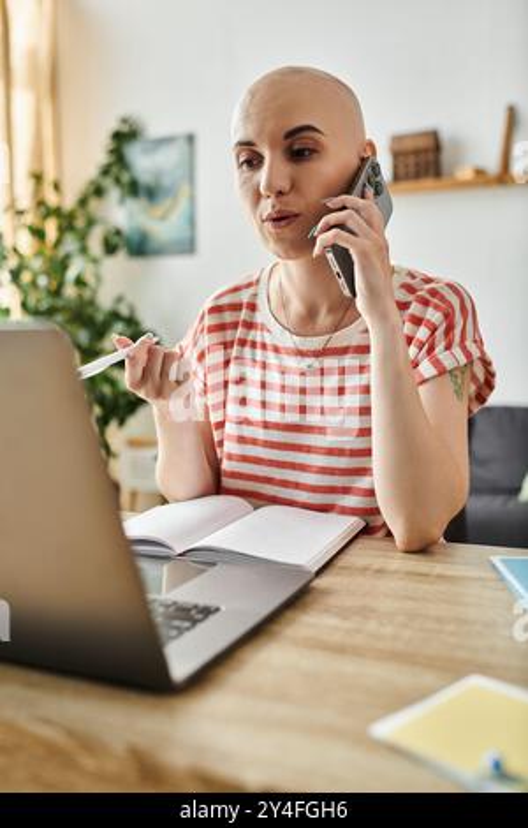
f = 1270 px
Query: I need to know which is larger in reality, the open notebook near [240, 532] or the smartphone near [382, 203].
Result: bigger is the open notebook
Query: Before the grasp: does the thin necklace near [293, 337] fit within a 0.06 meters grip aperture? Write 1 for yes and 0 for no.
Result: 0
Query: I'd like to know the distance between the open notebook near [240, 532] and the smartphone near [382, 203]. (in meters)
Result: That's roughly 0.48 meters.
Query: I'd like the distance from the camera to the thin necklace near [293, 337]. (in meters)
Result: Somewhere near 1.56 meters.
